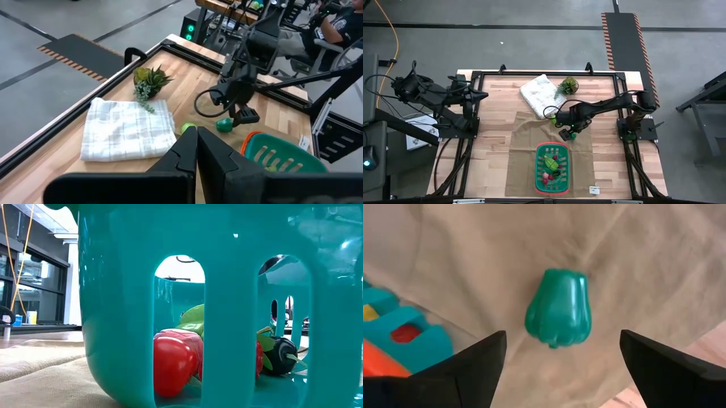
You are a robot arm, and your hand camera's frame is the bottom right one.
Measured sideways from the fingers, the position of the green toy pepper at (559, 308) is 0.3 centimeters left.
Along the gripper's pointing direction, the green toy pepper at (559, 308) lies ahead of the fingertips by 1.2 centimeters.
In the gripper's camera frame, the direction toward the green toy pepper at (559, 308) is up.
